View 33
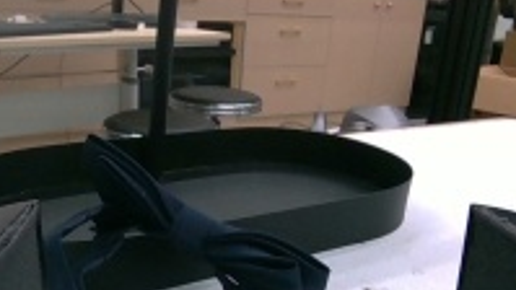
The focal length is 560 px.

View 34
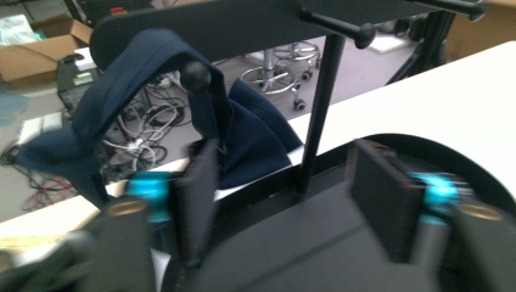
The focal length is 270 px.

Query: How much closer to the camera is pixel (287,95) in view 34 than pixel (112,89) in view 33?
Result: 430 mm
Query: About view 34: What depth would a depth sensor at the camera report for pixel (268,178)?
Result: 254 mm
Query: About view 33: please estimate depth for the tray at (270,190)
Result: 406 mm
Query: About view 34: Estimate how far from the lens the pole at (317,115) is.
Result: 193 mm
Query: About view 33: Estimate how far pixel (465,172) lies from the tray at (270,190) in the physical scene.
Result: 190 mm
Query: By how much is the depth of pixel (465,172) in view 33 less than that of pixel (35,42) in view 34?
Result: 1254 mm
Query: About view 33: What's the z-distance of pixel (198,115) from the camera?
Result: 1631 mm
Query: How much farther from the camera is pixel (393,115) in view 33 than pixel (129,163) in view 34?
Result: 1521 mm
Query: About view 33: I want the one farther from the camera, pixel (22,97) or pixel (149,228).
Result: Pixel (22,97)
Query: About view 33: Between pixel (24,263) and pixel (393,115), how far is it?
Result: 2761 mm
